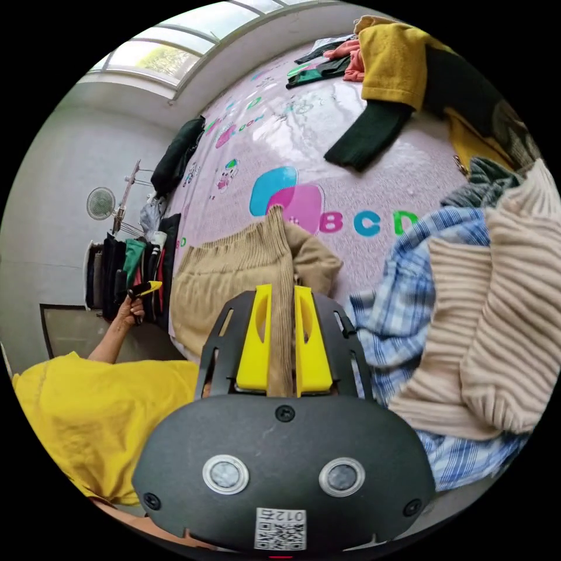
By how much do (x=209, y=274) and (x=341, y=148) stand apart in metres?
0.498

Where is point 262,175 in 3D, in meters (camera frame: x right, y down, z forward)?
(-0.061, -0.355, 0.453)

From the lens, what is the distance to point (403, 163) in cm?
22.3

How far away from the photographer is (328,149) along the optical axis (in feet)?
1.032

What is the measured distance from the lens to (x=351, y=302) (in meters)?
0.264

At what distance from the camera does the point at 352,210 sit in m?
0.295

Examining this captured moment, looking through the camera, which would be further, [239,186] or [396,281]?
[239,186]

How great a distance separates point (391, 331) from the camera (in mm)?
202

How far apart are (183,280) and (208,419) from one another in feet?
2.124

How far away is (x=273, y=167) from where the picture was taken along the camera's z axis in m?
0.429

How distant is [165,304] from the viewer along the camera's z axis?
0.816 meters

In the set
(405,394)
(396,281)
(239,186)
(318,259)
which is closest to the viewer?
(405,394)

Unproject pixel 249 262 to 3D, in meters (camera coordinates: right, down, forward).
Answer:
(-0.076, -0.058, 0.387)

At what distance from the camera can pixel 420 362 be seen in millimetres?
169

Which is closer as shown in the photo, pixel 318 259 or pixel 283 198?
pixel 318 259

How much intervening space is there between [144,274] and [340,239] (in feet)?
3.335

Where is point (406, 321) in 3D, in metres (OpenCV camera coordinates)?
(0.180, 0.050, 0.192)

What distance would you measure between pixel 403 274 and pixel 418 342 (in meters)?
0.102

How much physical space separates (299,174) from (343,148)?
133 mm

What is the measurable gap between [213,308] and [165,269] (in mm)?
638

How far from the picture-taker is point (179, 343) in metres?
0.707

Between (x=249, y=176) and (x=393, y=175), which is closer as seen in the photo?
(x=393, y=175)

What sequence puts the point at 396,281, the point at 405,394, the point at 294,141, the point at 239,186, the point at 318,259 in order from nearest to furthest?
1. the point at 405,394
2. the point at 396,281
3. the point at 318,259
4. the point at 294,141
5. the point at 239,186
